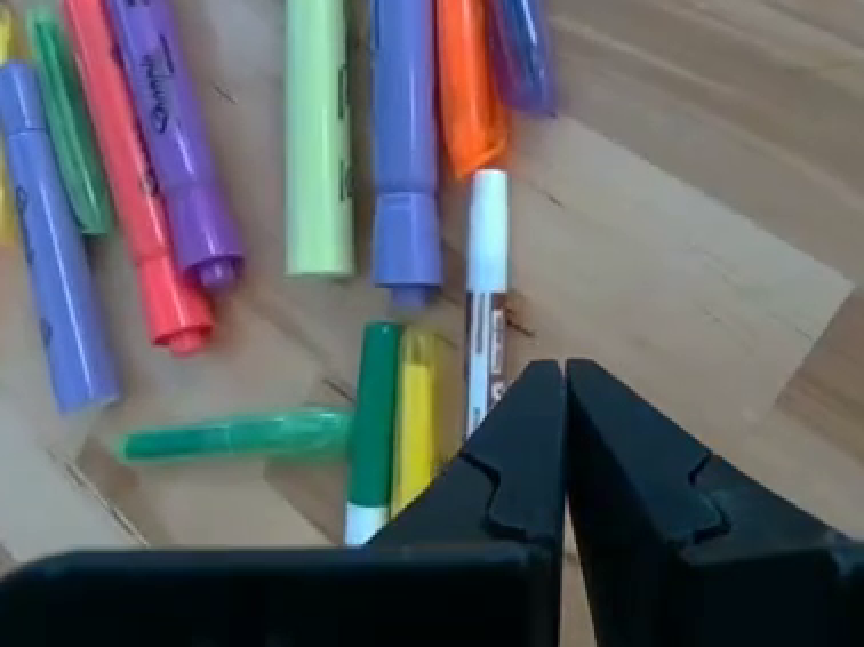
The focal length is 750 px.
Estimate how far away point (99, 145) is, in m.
0.229
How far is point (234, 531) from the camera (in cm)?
21.7
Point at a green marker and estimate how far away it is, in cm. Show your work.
Location: (318, 161)
Edge pixels: (287, 63), (347, 62)
Size in the image = sqrt((347 - 287)^2 + (63 - 62)^2) = 60 px
Physical size ≈ 1.6 cm
Depth = focal length * physical size / size in the image = 750 * 1.6 / 60 = 20.0 cm
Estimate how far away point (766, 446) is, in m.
0.165
